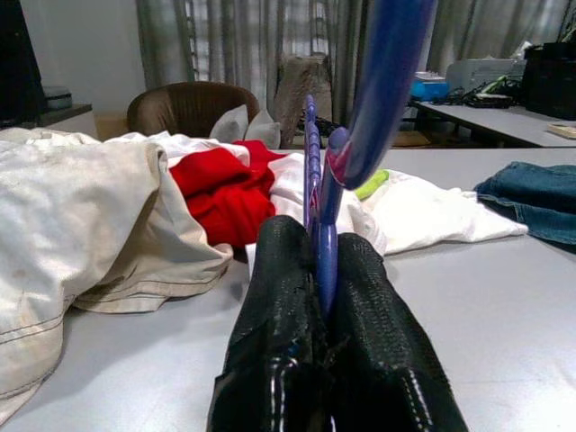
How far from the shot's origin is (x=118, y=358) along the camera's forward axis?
0.29 meters

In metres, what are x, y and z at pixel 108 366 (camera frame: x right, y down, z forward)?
(-0.136, 0.119, 0.282)

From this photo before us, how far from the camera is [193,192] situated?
0.40 m

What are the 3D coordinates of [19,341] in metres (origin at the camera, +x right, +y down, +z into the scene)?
(-0.184, 0.089, 0.254)

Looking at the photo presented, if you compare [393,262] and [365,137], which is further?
[393,262]

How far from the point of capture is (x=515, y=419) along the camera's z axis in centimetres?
23.9

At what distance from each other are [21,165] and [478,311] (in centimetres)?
44.0

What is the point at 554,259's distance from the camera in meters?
0.41

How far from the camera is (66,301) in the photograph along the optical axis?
0.943 feet

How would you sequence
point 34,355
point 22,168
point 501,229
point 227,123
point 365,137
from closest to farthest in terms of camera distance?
1. point 365,137
2. point 34,355
3. point 22,168
4. point 501,229
5. point 227,123

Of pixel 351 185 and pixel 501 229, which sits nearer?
pixel 351 185

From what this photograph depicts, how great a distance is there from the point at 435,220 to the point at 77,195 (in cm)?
38.1

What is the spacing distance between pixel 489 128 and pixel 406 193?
753mm

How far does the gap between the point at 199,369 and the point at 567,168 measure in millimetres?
605

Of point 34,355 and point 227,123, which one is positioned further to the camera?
point 227,123

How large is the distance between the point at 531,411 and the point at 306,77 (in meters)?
1.34

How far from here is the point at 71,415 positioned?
24.7cm

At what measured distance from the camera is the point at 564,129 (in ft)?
3.19

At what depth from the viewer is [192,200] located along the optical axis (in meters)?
0.39

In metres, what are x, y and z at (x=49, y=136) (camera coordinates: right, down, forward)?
(-0.293, -0.095, 0.457)

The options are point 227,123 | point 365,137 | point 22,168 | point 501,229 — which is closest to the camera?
point 365,137

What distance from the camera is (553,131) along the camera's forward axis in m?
1.00

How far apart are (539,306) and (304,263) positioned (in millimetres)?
361
